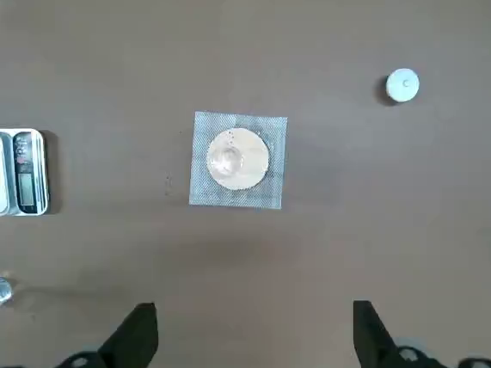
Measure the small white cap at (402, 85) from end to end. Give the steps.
True span ≈ 5.2 cm
Edge pixels: (386, 85), (419, 85)
Span in pixels = 419 - 386 = 33 px
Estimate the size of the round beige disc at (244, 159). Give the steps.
True span ≈ 8.2 cm
Edge pixels: (206, 159), (268, 159)
Span in pixels = 268 - 206 = 62 px
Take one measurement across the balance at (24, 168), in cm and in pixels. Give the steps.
True span ≈ 14.7 cm
Edge pixels: (24, 129), (24, 215)
Span in pixels = 215 - 129 = 86 px
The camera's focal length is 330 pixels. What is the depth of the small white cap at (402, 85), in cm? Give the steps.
Distance from the camera = focal length × true span / span in pixels = 330 × 5.2 / 33 = 52.0 cm
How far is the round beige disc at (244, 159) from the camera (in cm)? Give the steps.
Distance from the camera = focal length × true span / span in pixels = 330 × 8.2 / 62 = 43.6 cm
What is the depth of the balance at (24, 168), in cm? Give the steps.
Distance from the camera = focal length × true span / span in pixels = 330 × 14.7 / 86 = 56.4 cm
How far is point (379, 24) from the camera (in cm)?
55.2
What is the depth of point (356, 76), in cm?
56.0
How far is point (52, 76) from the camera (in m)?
0.570
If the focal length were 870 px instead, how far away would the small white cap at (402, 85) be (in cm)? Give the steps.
Distance from the camera = focal length × true span / span in pixels = 870 × 5.2 / 33 = 137.1 cm
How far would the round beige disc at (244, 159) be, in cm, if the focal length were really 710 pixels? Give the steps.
Distance from the camera = focal length × true span / span in pixels = 710 × 8.2 / 62 = 93.9 cm
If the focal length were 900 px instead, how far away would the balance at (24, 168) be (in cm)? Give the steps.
Distance from the camera = focal length × true span / span in pixels = 900 × 14.7 / 86 = 153.8 cm
